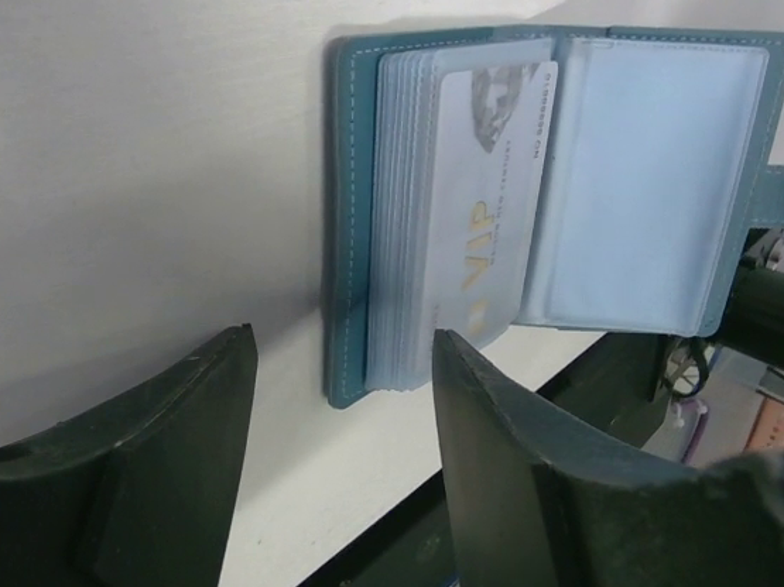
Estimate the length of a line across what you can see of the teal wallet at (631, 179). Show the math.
Actual size ≈ 10.0 cm
Edge pixels: (621, 27), (642, 331)
Apparent size = √((642 - 621)² + (331 - 27)²) = 305 px
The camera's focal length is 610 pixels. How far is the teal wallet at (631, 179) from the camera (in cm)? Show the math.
Depth = focal length · actual size / apparent size = 610 · 10.0 / 305 = 20.0 cm
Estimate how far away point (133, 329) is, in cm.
13.1
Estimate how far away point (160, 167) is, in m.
0.122
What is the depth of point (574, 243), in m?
0.201
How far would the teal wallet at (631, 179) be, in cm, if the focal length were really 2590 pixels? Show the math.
Depth = focal length · actual size / apparent size = 2590 · 10.0 / 305 = 84.9 cm
